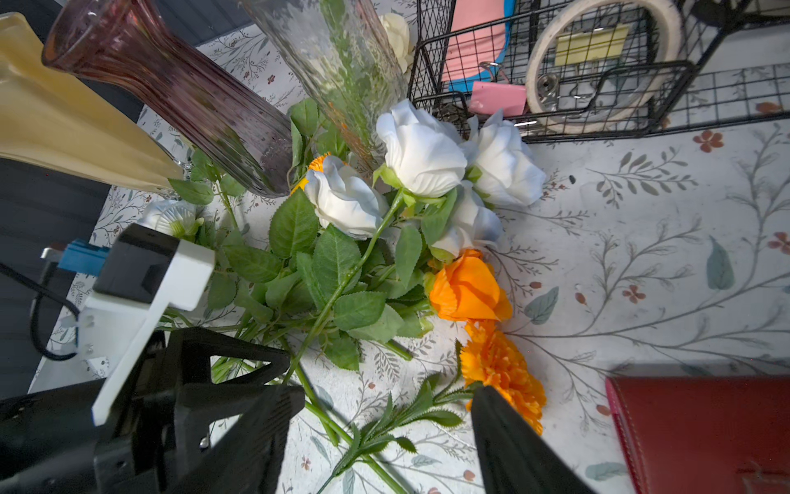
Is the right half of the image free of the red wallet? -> no
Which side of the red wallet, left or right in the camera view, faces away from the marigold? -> right
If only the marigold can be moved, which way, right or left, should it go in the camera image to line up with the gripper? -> left
